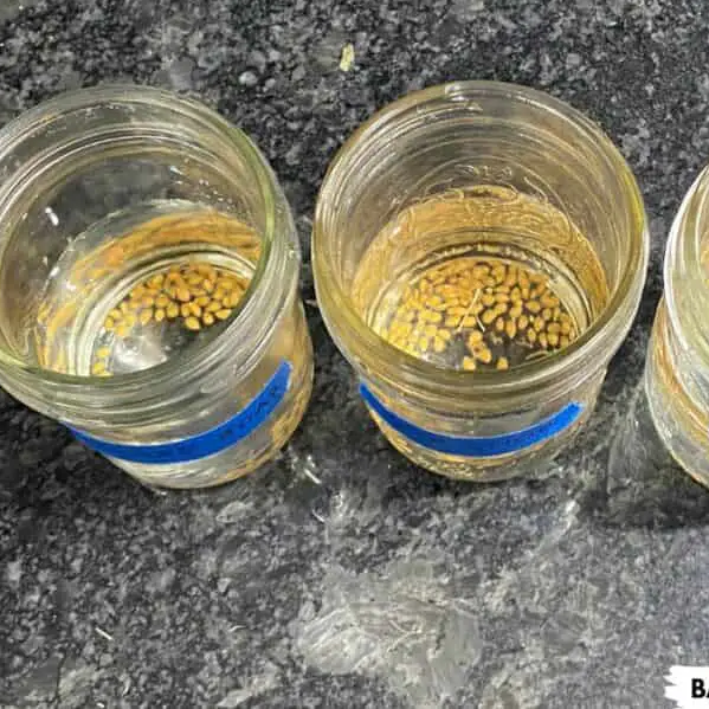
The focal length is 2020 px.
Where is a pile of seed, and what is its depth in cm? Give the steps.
Location: (482, 314)
Opposite edges: (397, 311), (572, 316)
Size in the image = √((572 - 397)² + (316 - 311)²) = 175 px
True size ≈ 5.0 cm
Distance = focal length × true size / size in the image = 2020 × 5.0 / 175 = 57.7 cm
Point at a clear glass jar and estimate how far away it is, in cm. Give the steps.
Location: (134, 283)
Opposite edges: (21, 115), (260, 461)
Size in the image = √((260 - 21)² + (461 - 115)²) = 421 px
True size ≈ 11.4 cm
Distance = focal length × true size / size in the image = 2020 × 11.4 / 421 = 54.7 cm
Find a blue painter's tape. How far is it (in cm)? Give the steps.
Location: (472, 442)
Opposite edges: (368, 405), (574, 421)
Size in the image = √((574 - 368)² + (421 - 405)²) = 207 px
True size ≈ 5.5 cm
Distance = focal length × true size / size in the image = 2020 × 5.5 / 207 = 53.7 cm
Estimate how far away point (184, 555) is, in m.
0.568
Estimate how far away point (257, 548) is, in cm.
56.9
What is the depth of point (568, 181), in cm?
54.3
